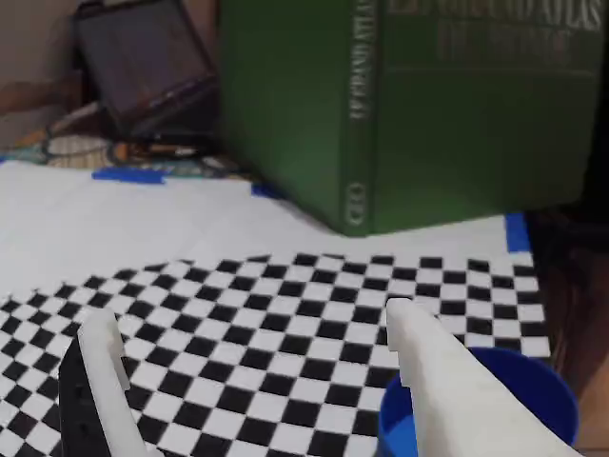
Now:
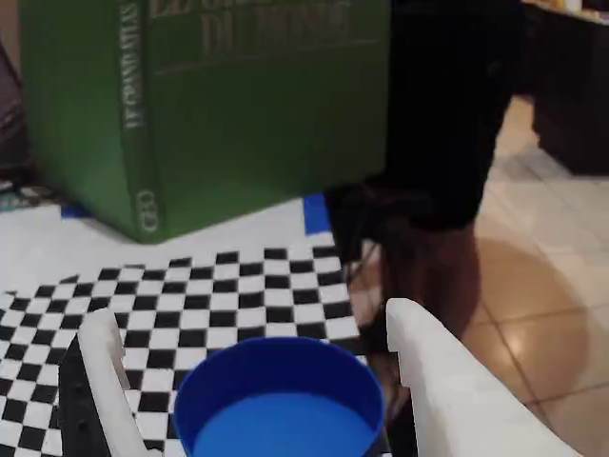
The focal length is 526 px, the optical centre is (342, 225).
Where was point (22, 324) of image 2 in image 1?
[197, 296]
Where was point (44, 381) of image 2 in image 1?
[218, 358]
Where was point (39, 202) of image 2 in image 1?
[226, 175]
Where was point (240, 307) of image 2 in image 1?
[441, 312]
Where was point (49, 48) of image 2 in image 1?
[255, 22]
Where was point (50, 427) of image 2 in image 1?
[218, 406]
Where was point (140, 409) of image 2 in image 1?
[326, 401]
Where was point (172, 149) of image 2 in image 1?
[391, 147]
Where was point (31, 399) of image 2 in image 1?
[199, 375]
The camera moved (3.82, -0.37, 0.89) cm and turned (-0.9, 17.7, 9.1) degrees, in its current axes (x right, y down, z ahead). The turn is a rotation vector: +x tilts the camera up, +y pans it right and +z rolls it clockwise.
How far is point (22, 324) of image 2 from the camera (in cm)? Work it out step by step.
Same point in image 1: (197, 296)
Lens distortion: too large to triangulate
Depth by eye ≈ 32.5 cm
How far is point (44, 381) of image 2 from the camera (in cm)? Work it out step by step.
Same point in image 1: (218, 358)
Lens distortion: too large to triangulate
Depth by eye ≈ 27.7 cm
